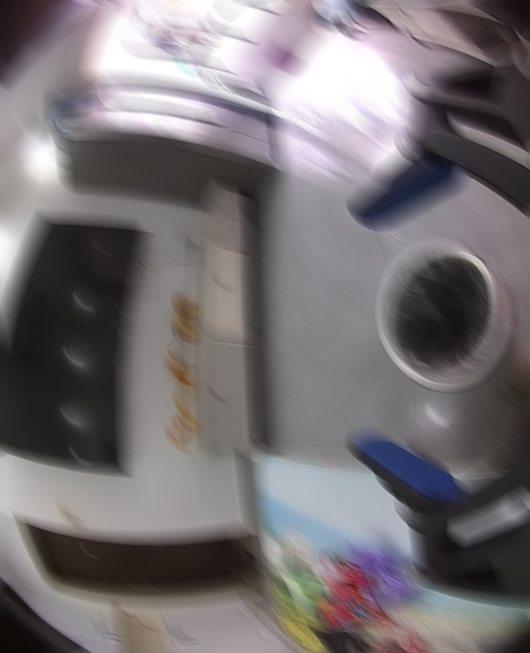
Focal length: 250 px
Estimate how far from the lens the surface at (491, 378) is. 17.8 in.
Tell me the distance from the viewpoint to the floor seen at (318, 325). 42.0 in.
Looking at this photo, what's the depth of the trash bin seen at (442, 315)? 17.8 in.
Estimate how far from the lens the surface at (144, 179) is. 56.7 in.
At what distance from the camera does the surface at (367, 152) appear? 34.3 in.
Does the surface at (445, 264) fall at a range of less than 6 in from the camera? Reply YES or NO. NO.
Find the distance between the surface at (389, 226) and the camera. 30.4 in.
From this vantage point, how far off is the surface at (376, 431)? 29.2 in.
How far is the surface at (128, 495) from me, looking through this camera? 38.9 in.
